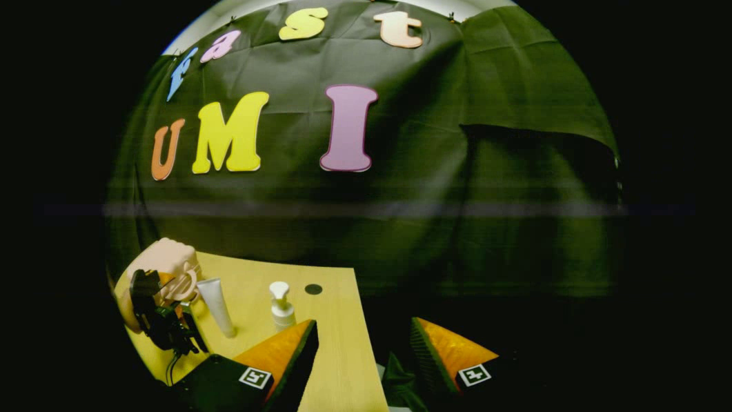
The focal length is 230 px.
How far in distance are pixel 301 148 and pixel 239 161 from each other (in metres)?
0.239

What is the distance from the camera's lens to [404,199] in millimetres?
833

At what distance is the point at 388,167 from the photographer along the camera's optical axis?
31.55 inches

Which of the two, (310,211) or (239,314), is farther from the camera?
(310,211)

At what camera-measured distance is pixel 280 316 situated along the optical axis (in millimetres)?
349

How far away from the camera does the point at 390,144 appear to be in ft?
2.575

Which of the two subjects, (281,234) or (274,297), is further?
(281,234)

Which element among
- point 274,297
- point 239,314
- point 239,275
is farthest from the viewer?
point 239,275

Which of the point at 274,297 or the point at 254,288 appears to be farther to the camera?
the point at 254,288

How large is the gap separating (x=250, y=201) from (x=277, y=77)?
54.3 centimetres

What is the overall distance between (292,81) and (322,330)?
0.909m

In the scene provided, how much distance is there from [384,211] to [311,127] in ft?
1.408

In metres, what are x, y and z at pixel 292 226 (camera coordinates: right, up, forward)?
(-0.264, -0.078, 0.791)

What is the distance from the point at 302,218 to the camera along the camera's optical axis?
78.8cm

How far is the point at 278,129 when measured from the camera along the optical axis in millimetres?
708

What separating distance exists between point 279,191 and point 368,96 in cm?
49.1

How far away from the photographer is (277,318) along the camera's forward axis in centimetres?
35.0

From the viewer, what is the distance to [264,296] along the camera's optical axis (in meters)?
0.585

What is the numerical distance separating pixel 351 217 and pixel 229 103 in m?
0.702

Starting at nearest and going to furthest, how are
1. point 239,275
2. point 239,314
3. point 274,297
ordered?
point 274,297 → point 239,314 → point 239,275

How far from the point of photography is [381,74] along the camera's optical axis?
715 millimetres

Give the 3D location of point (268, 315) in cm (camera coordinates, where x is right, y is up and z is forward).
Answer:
(-26.7, -32.4, 50.0)

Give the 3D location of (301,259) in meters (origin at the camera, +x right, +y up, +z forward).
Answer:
(-0.247, -0.228, 0.824)
